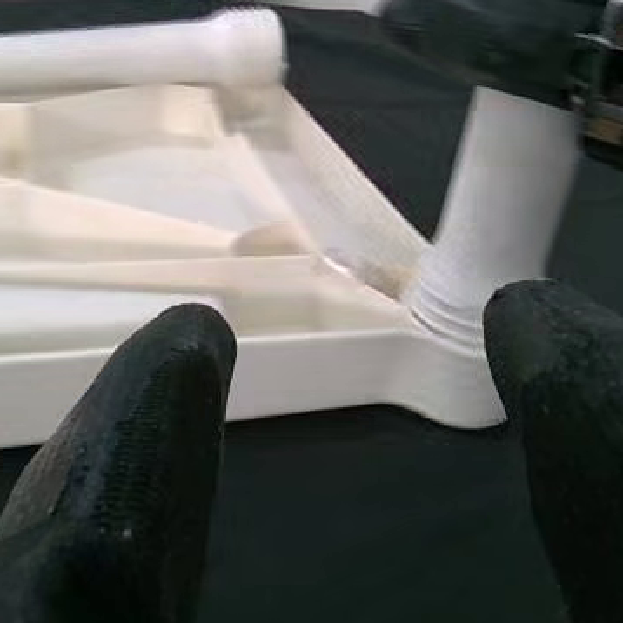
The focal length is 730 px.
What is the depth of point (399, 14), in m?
0.231
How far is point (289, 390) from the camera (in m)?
0.261
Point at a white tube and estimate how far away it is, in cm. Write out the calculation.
Location: (230, 49)
Opposite edges: (16, 35), (19, 94)
Apparent span = sqrt((19 - 16)**2 + (94 - 35)**2) = 59 px
True span ~ 3.5 cm
Depth = focal length * true span / apparent span = 730 * 3.5 / 59 = 43.3 cm
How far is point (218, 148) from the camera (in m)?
0.454
